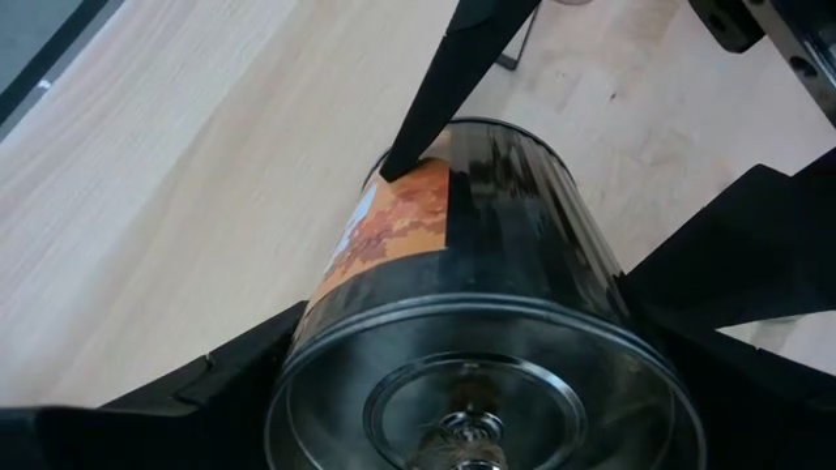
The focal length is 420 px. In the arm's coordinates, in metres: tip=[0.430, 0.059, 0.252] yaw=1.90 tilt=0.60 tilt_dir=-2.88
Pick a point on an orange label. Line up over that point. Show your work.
Orange label: pixel (396, 229)
Where the gripper would land: (460, 313)
Error right in the image ≈ -0.016 m
Error up in the image ≈ 0.013 m
Image right, in the arm's axes = (cos(yaw), sin(yaw)) = (cos(1.90), sin(1.90)) = (-0.323, 0.946)
Image up, in the arm's axes = (-sin(yaw), cos(yaw)) = (-0.946, -0.323)
Move = error right × image right + error up × image up = -0.016 × (-0.323, 0.946) + 0.013 × (-0.946, -0.323) = (-0.007, -0.019) m
Target = tip + move = (0.430, 0.059) + (-0.007, -0.019) = (0.423, 0.040) m
Distance to move = √((-0.007)² + (-0.019)²) = 0.02025 m
Lined up to begin with (within 0.02 m)? 0.02025 ≥ 0.02, so no
